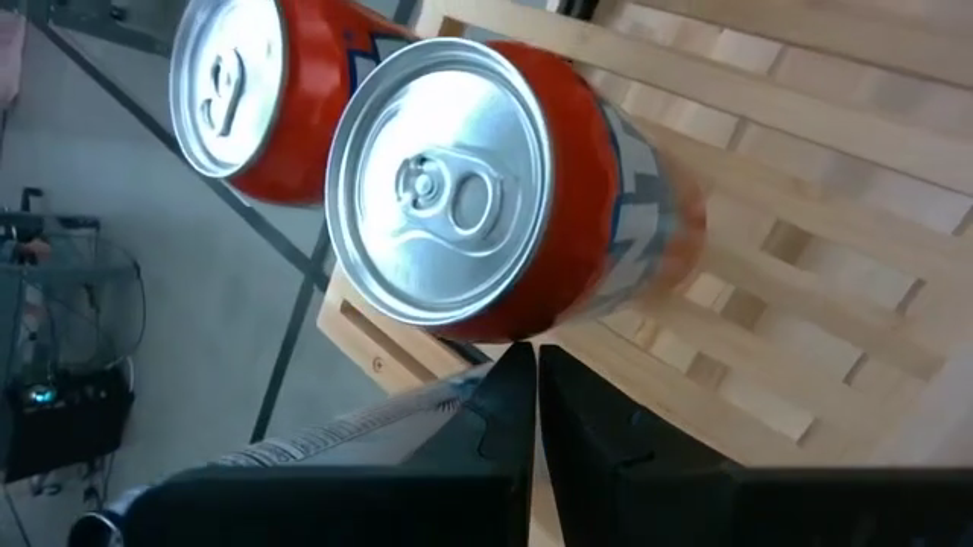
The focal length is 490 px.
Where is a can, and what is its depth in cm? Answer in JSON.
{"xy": [519, 218], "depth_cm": 8.3}
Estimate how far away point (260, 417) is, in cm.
207.0
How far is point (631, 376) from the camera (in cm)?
19.4
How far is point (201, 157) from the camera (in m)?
0.13
